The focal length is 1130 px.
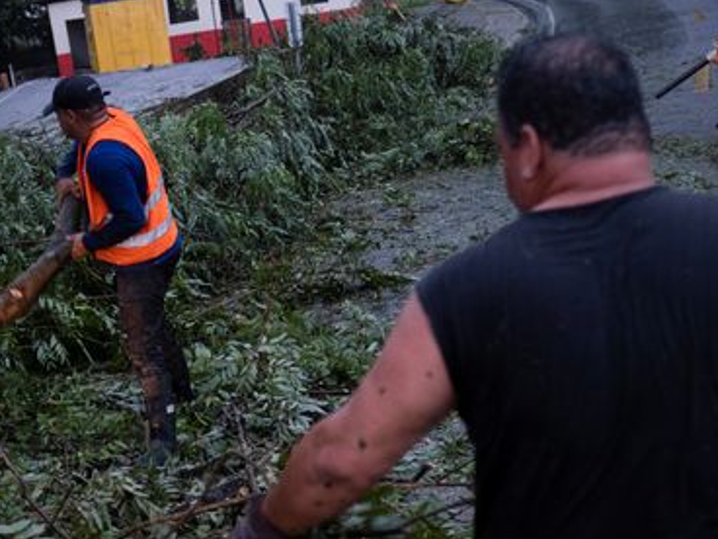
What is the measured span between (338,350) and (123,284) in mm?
1225

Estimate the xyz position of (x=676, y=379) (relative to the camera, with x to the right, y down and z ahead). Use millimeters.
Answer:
(420, 148, 1544)

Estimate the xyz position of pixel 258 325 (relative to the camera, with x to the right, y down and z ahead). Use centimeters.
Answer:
(-56, 31, 623)

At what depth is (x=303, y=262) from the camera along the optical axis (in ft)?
25.9

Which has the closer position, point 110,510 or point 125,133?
point 110,510

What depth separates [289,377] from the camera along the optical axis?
5.19m

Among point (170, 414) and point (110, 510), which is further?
point (170, 414)

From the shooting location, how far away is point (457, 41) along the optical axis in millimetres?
14276

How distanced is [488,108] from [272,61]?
252cm

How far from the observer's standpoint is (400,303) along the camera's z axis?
6798mm

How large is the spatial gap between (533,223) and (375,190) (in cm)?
839

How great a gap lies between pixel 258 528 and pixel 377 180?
855 centimetres

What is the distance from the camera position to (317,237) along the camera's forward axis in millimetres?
8622

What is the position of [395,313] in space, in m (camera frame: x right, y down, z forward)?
(0.21, 0.26, 6.68)

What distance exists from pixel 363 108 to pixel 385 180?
1516 millimetres

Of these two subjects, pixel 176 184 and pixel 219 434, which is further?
pixel 176 184

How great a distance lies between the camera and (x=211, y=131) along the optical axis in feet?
29.5

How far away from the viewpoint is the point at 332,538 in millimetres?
2030

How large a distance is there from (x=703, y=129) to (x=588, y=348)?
938 cm

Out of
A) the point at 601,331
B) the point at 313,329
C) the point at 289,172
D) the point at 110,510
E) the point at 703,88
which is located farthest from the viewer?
the point at 703,88

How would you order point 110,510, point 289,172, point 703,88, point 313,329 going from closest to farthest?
1. point 110,510
2. point 313,329
3. point 289,172
4. point 703,88

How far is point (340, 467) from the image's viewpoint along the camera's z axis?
1.70 m

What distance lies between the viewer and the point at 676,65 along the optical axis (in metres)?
14.5
